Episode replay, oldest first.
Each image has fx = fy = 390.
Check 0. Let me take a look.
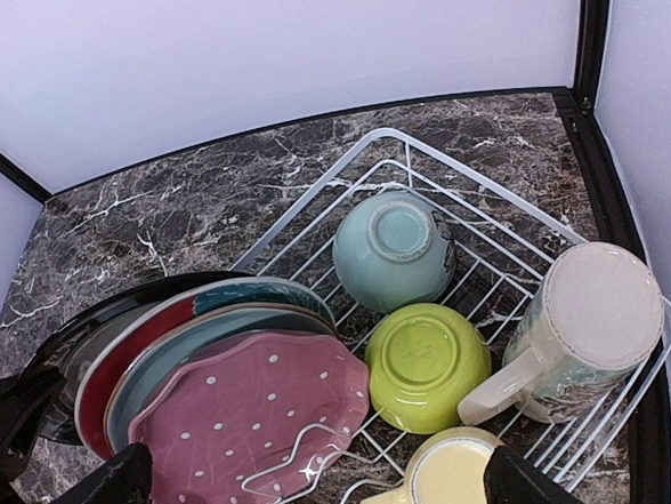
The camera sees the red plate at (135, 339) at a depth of 20.3 centimeters.
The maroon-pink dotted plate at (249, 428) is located 18.9 centimeters from the end effector's fingertips.
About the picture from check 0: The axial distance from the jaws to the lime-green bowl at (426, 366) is 16.1 centimeters.
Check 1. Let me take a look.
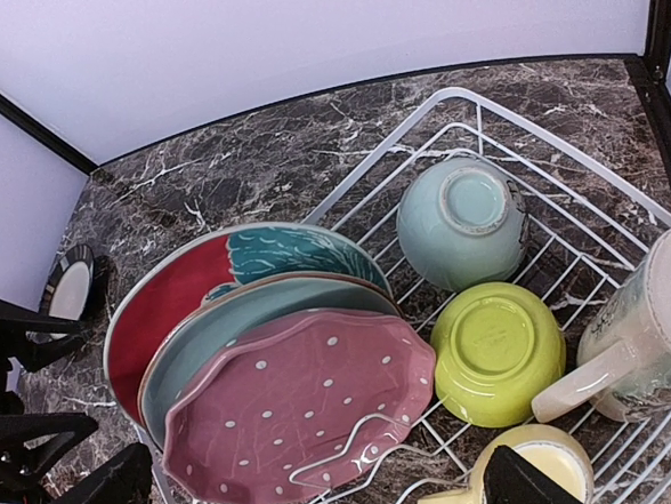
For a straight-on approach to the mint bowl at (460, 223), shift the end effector 10.0 centimeters to the right and 0.6 centimeters up.
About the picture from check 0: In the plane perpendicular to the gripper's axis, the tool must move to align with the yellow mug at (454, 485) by 7.4 centimeters to the right and 9.7 centimeters down.
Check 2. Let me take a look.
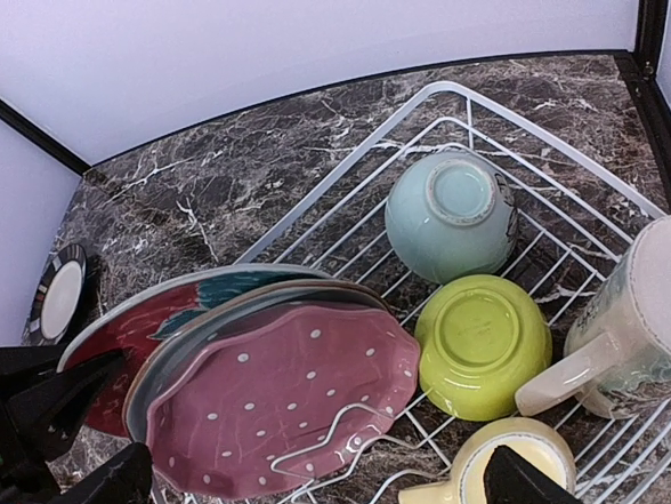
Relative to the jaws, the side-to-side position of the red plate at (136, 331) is 9.8 centimeters to the left.
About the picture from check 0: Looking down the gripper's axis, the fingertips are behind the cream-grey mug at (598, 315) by 7.9 centimeters.
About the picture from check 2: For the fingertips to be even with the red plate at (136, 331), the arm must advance 9.9 centimeters.
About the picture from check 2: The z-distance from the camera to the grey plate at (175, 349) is 18.6 centimeters.
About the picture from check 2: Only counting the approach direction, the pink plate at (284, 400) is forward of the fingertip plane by 11.9 centimeters.
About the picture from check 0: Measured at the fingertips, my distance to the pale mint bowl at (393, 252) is 23.8 centimeters.
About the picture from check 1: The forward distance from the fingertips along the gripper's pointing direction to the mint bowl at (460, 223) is 19.4 centimeters.
